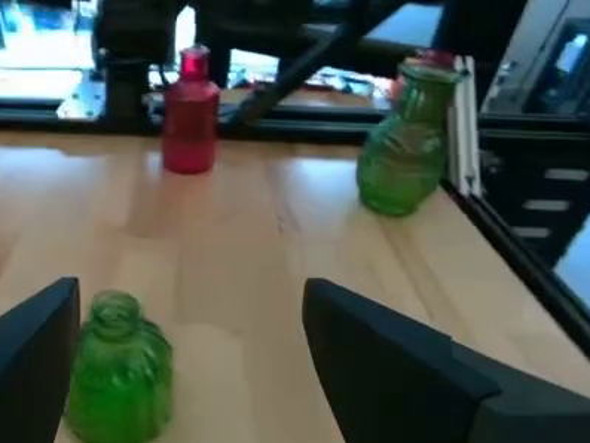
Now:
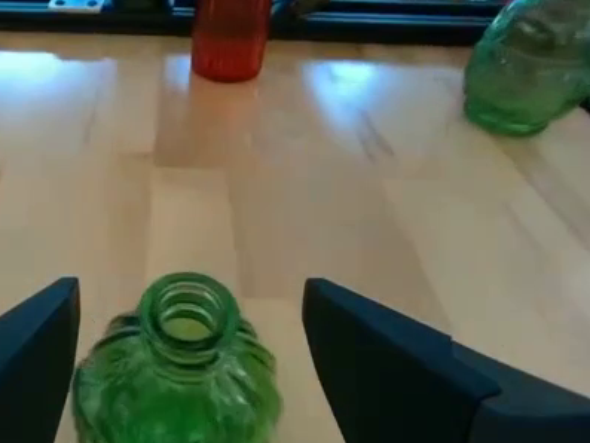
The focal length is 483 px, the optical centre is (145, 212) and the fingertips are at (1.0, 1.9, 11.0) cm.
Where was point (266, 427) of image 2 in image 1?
[163, 387]
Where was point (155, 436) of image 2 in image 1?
[94, 381]
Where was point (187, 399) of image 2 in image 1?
[111, 360]
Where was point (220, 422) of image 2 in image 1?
[130, 374]
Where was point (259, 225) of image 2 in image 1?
[194, 277]
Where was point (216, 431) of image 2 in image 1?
[128, 380]
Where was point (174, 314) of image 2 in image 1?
[107, 312]
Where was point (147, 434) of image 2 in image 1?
[90, 380]
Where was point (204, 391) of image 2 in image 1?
[121, 356]
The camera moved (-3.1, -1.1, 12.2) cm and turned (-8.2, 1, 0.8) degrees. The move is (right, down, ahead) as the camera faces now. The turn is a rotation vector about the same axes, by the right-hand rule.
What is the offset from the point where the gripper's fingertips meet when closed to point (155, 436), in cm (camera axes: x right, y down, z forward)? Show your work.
Same point in image 1: (94, 381)
Lens distortion: small
With the camera's turn undone = (94, 381) rotated by (8.2, -1, -0.8) degrees = (89, 308)
Shift in y = 308 − 436 = -128 px
Pixels from centre = 308 − 212 = 96 px
Depth = (focal length × move down − pixels from centre × move ahead) / shift = (483 × (-1.1) − 96 × 12.2) / (-128) = (-531.3 − 1171.2) / (-128) = -1702.5 / (-128) = 13.3 cm
Right of the camera = (x − centre x) × depth / focal length = (155 − 145) × 13.3 / 483 = 0.3 cm
Down from the camera = (y − centre y) × depth / focal length = (436 − 212) × 13.3 / 483 = 6.2 cm
Offset = (right, down, depth) − fingertips = (0.3, 6.2, 13.3) − (1.0, 1.9, 11.0) = (-0.7, 4.3, 2.3) cm
Is that point where the fingertips would close? no
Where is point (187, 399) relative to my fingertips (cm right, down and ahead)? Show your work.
Same point in image 1: (111, 360)
Lens distortion: small
With the camera's turn undone = (111, 360) rotated by (8.2, -1, -0.8) degrees = (105, 288)
Shift in y = 288 − 399 = -111 px
Pixels from centre = 288 − 212 = 76 px
Depth = (focal length × move down − pixels from centre × move ahead) / shift = (483 × (-1.1) − 76 × 12.2) / (-111) = (-531.3 − 927.2) / (-111) = -1458.5 / (-111) = 13.1 cm
Right of the camera = (x − centre x) × depth / focal length = (187 − 145) × 13.1 / 483 = 1.1 cm
Down from the camera = (y − centre y) × depth / focal length = (399 − 212) × 13.1 / 483 = 5.1 cm
Offset = (right, down, depth) − fingertips = (1.1, 5.1, 13.1) − (1.0, 1.9, 11.0) = (0.1, 3.2, 2.1) cm
Is that point where the fingertips would close? no
